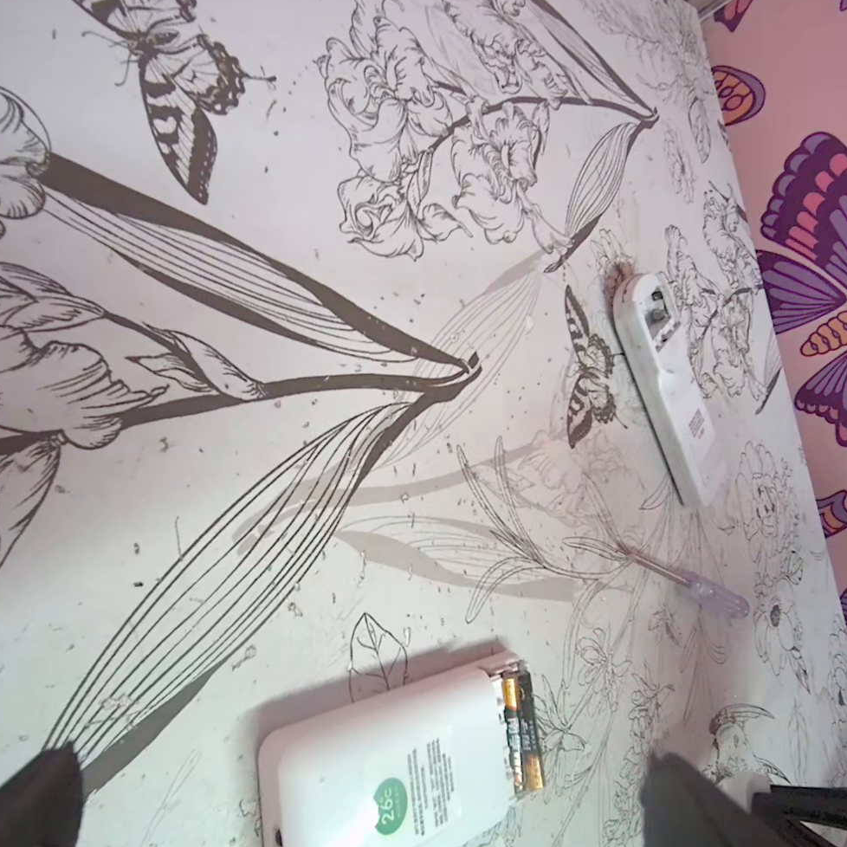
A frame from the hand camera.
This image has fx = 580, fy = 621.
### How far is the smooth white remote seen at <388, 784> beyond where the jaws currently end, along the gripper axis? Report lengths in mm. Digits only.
66

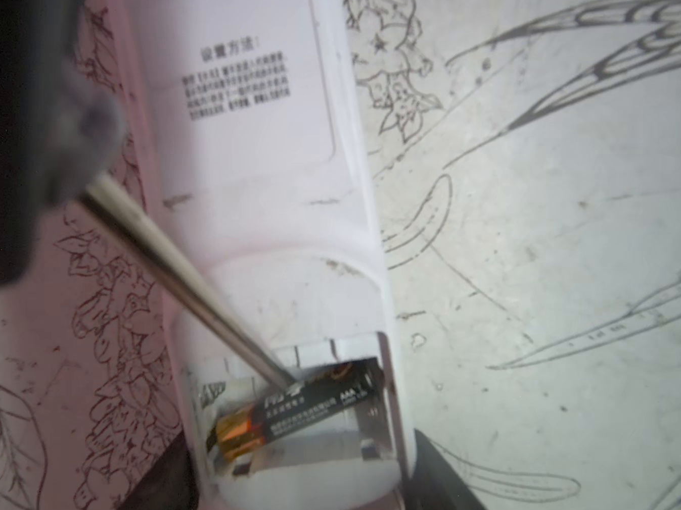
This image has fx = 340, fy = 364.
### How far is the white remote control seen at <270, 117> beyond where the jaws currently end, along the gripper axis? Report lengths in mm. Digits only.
20

